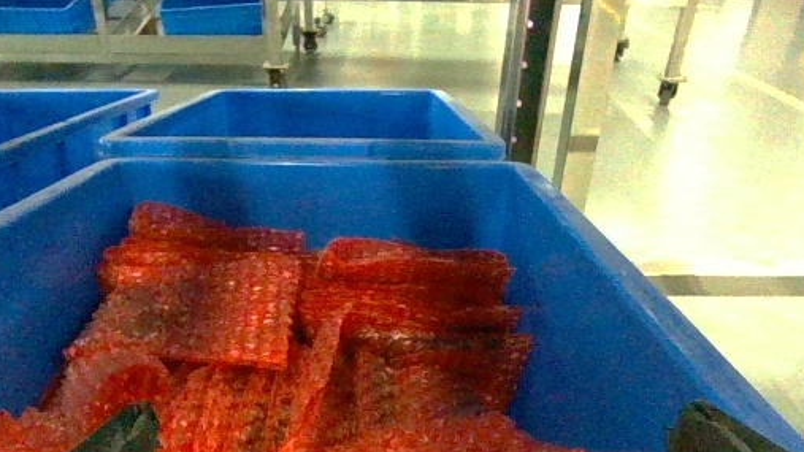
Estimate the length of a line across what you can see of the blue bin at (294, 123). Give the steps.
True size ≈ 35.4 cm
Edges: (135, 122), (484, 125)
Size in the image = sqrt((484 - 135)^2 + (125 - 122)^2) = 349 px
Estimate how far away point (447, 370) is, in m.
0.42
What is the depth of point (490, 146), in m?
0.55
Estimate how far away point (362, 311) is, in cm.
42.1
